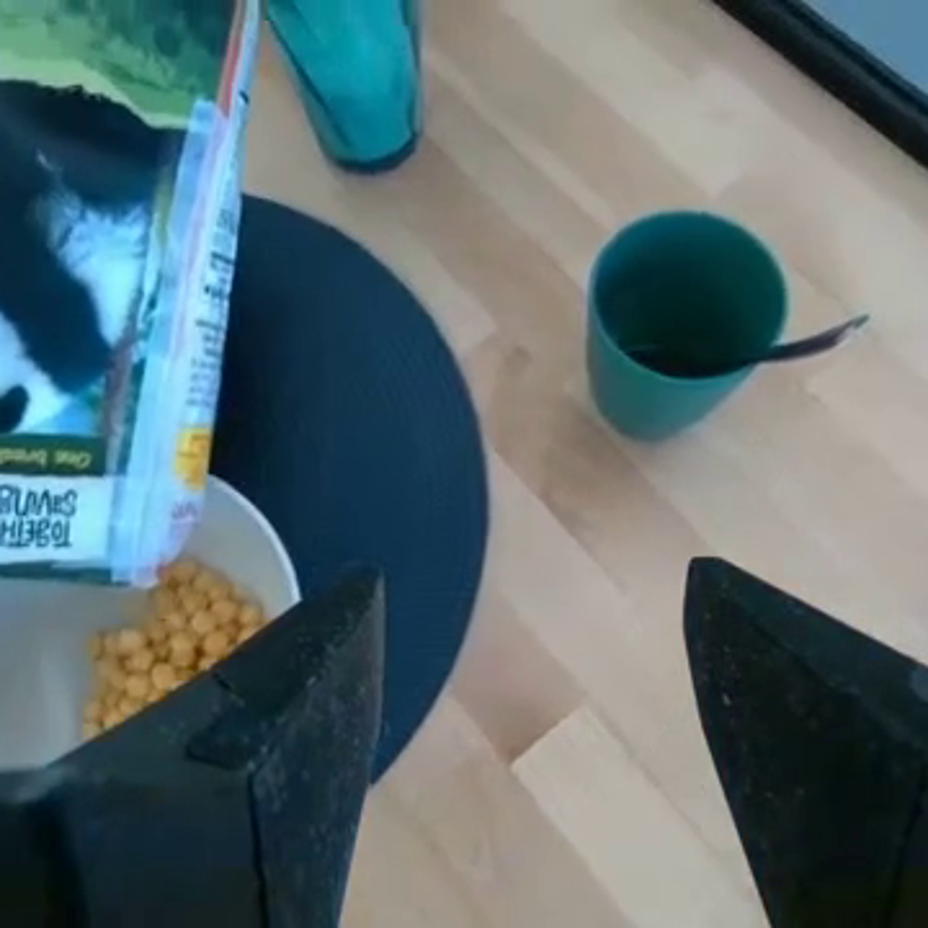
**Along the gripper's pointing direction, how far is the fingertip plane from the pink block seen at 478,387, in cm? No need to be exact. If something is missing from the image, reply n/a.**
n/a

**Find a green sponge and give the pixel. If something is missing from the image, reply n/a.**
n/a

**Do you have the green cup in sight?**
Yes

